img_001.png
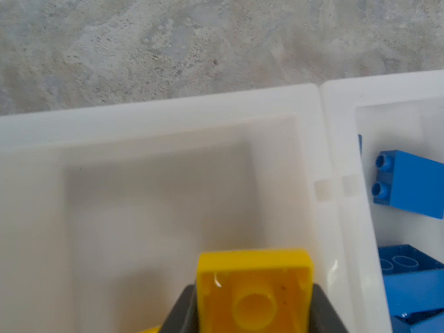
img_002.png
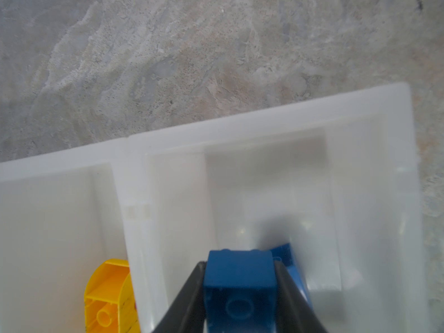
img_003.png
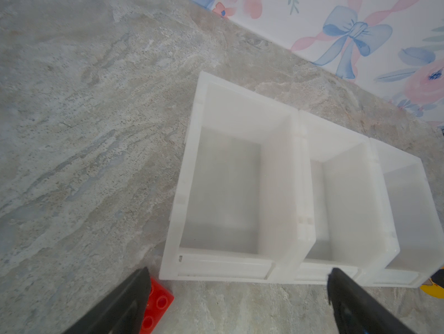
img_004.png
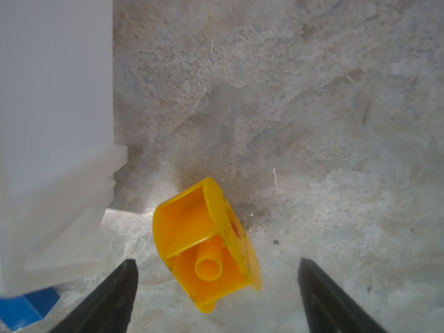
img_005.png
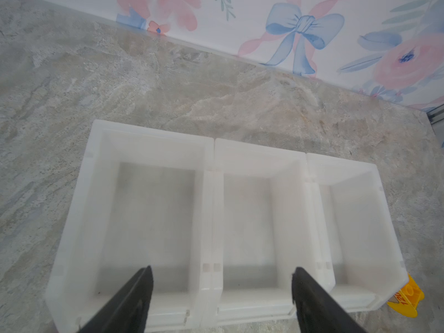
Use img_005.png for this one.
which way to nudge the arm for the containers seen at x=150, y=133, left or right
left
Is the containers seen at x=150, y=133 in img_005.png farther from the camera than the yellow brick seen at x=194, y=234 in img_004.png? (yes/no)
yes
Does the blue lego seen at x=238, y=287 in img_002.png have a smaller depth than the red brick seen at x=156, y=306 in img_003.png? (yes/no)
yes
